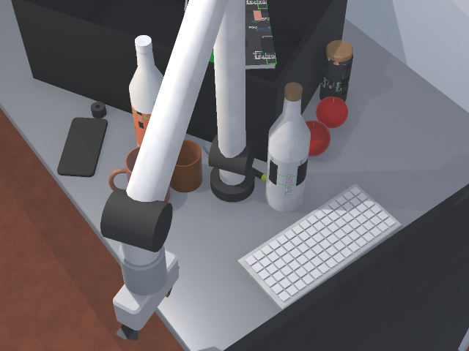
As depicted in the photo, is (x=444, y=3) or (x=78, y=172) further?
(x=444, y=3)

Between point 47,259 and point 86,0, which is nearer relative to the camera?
point 86,0

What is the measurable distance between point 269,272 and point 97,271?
3.947 feet

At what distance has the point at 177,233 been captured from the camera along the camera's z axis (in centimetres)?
143.8

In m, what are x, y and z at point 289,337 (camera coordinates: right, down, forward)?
(0.090, 0.265, 1.217)

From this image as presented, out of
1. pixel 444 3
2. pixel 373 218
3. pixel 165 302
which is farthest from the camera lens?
pixel 444 3

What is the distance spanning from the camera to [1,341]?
7.500 feet

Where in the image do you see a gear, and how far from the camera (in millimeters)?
[98,110], 1614 millimeters

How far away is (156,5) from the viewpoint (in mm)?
1874

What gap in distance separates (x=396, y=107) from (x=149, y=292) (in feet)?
2.68

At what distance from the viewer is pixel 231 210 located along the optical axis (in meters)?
1.47

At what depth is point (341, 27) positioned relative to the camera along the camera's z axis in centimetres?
170.7

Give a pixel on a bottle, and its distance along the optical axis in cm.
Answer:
(288,154), 133.6 cm

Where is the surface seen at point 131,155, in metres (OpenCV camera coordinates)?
(-0.198, -0.039, 1.434)

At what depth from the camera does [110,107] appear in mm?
1651

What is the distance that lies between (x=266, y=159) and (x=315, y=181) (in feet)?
0.37

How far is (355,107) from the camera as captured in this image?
1.65m

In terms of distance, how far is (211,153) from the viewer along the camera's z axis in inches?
55.57

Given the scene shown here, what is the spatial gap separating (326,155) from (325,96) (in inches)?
5.90
